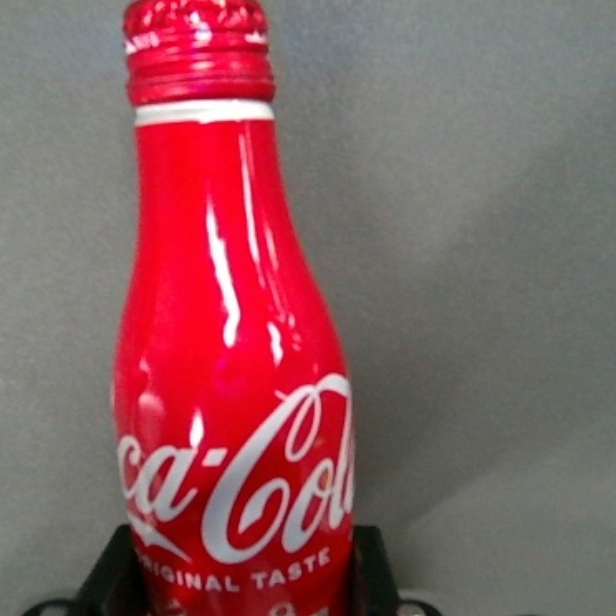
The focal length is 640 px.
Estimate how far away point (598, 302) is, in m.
0.169
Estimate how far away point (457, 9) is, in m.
0.150
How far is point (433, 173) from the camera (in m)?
0.159
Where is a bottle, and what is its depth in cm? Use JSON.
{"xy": [231, 396], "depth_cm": 11.0}
